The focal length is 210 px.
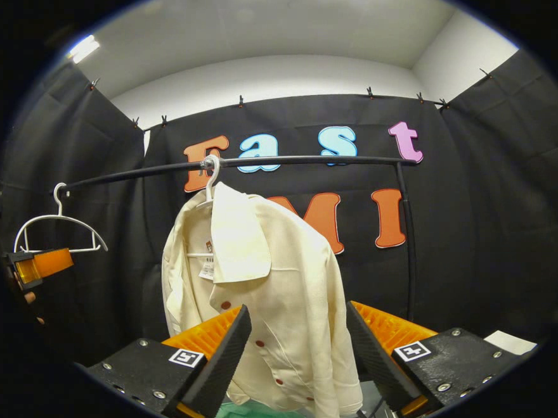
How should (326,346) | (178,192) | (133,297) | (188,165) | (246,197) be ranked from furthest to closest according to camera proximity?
1. (178,192)
2. (133,297)
3. (188,165)
4. (246,197)
5. (326,346)

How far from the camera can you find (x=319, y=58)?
5.207ft

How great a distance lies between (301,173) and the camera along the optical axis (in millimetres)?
1015

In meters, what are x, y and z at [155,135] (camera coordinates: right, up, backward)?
(-0.964, 0.645, -1.259)

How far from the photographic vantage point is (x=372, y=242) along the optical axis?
35.30 inches

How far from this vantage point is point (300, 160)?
0.399 m

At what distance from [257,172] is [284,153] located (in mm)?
187

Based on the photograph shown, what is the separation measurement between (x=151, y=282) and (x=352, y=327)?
118.8 centimetres

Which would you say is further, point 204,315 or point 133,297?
point 133,297

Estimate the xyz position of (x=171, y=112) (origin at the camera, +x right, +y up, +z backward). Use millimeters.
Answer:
(-920, 925, -1361)

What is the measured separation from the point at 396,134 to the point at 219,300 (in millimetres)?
1243

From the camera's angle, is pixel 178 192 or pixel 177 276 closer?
pixel 177 276

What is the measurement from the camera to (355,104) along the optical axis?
107.3cm

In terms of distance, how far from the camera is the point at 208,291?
1.165 ft

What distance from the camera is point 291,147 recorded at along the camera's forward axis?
1056mm

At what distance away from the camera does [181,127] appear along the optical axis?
48.82 inches

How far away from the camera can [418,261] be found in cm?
83.6

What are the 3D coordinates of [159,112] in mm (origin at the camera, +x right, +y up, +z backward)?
(-1082, 979, -1391)

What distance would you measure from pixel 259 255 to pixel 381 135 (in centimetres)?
110.8

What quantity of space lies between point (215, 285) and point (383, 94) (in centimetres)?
160.9

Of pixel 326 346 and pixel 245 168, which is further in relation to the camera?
pixel 245 168

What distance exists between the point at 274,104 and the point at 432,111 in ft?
3.739

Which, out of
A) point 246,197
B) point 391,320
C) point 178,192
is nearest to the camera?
point 391,320
